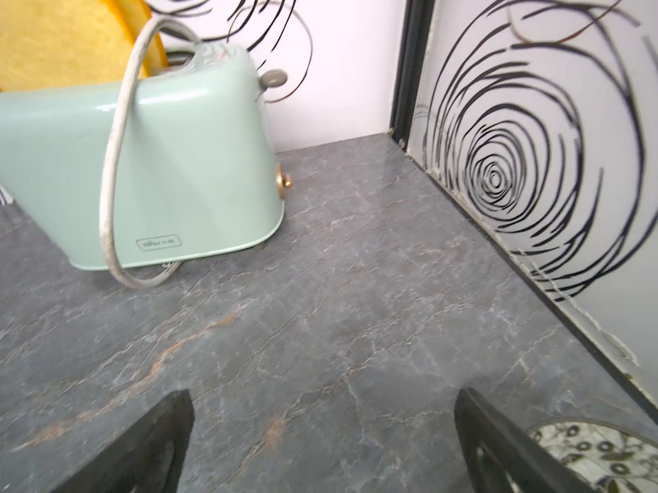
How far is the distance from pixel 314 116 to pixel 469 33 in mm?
235

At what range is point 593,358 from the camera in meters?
0.225

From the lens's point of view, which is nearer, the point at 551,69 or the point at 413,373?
the point at 413,373

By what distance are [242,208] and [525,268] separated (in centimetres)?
32.7

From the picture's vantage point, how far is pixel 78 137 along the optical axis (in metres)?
0.194

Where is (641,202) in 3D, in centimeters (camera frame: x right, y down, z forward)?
(24.5, -3.2, 22.3)

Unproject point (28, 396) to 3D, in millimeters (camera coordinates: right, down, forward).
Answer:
(-240, 112, 214)

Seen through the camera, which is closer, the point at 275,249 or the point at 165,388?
the point at 165,388

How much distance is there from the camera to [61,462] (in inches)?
7.31

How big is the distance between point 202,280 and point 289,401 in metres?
0.149

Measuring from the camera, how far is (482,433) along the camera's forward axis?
8.2 centimetres

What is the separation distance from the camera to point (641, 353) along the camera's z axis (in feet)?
0.781

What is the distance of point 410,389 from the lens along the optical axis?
213 millimetres

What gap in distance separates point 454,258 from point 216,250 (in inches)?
9.76

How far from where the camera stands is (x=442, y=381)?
216mm

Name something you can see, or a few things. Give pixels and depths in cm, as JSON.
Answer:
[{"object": "mint toaster", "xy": [63, 170], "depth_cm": 21.0}, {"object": "patterned plate", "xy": [602, 453], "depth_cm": 14.0}]

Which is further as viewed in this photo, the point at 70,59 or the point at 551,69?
the point at 551,69

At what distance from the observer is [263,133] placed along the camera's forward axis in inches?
9.64
